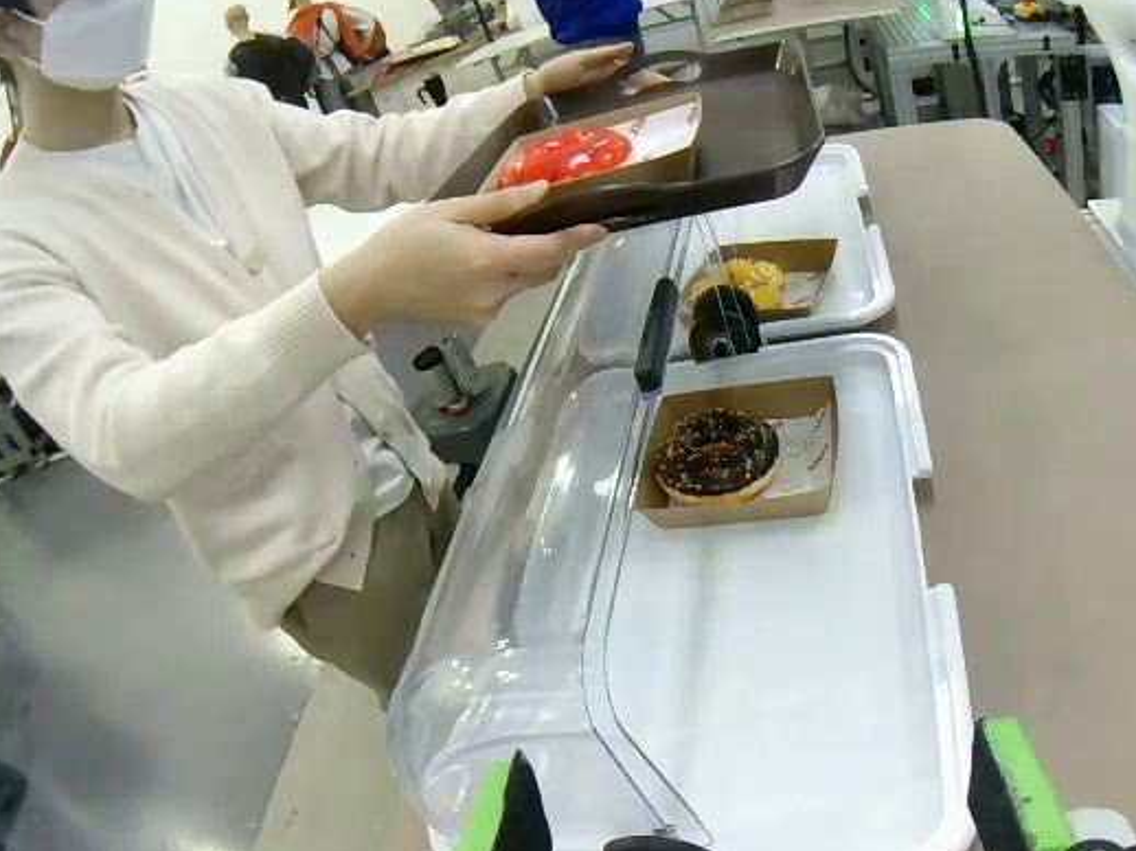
In three-dimensional space, how far apart are the chocolate donut at (x=720, y=452) and the white tray at (x=788, y=672)? Measure in m.
Answer: 0.184 m
Which one is deeper in the image, the white tray at (x=788, y=672) or the chocolate donut at (x=720, y=452)?
Answer: The chocolate donut
how wide the chocolate donut at (x=720, y=452) is? Measure in m.
Answer: 0.091 m
